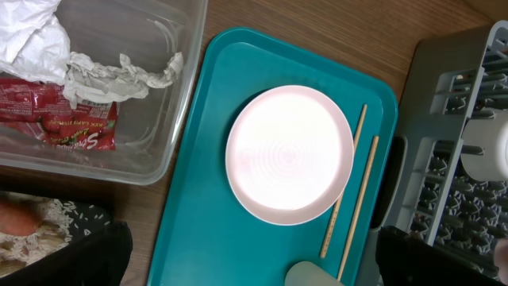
| lateral move to align with the teal tray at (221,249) | 1.7 in to the left. |
| hand lateral shift for the pink plate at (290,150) | 1.9 in to the right. |
| the pink plate depth along approach from the jaw tips | 9.7 in. |
